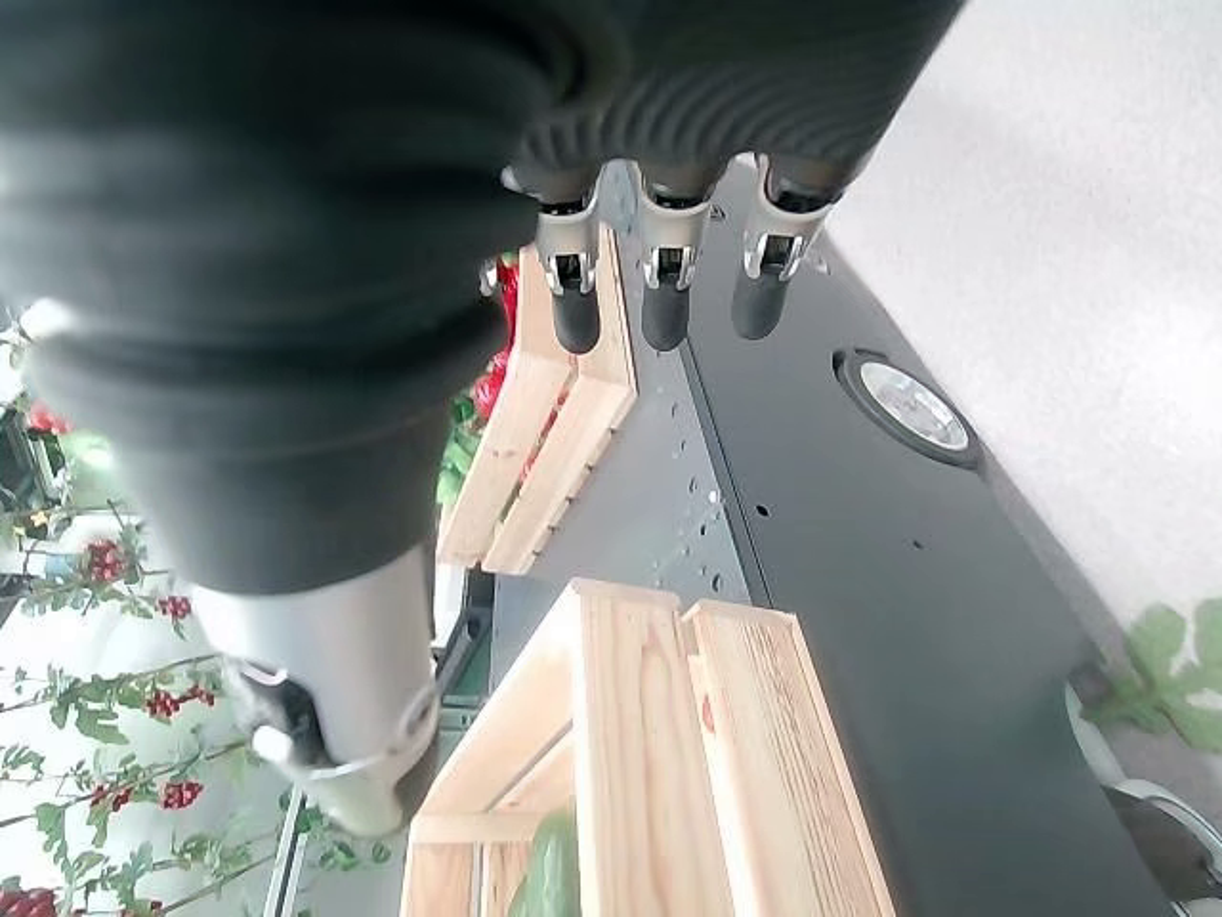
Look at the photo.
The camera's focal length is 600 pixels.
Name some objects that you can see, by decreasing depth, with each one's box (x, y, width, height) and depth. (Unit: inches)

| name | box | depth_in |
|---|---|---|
| wooden crate | [437, 227, 199, 348] | 20.9 |
| green leaf plant | [1085, 598, 137, 155] | 18.3 |
| wooden crate | [401, 581, 493, 336] | 7.9 |

